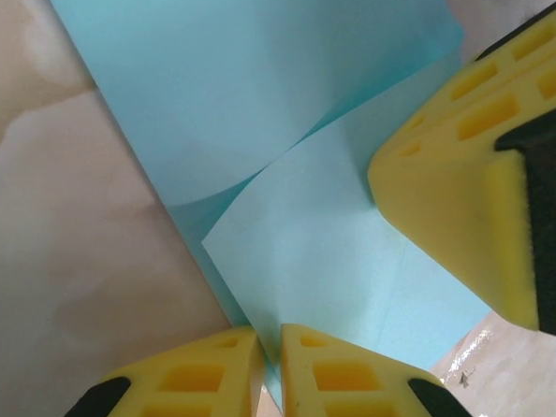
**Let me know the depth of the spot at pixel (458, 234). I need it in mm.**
66mm or so.

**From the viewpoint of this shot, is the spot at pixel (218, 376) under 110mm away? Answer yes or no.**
Yes

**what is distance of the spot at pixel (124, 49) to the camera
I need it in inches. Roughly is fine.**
Approximately 3in.

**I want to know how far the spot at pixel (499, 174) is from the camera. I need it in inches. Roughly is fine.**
It's about 2in away.

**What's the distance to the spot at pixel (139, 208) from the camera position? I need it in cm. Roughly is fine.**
It's 8cm away.

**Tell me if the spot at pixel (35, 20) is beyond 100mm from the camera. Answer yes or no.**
No

